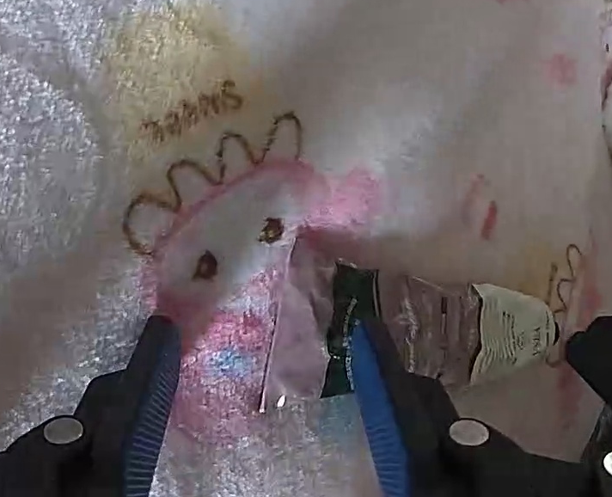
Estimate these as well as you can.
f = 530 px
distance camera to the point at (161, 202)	0.119 meters
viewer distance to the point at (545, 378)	0.240 meters
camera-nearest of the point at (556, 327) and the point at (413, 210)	the point at (413, 210)
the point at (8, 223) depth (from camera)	0.097 meters
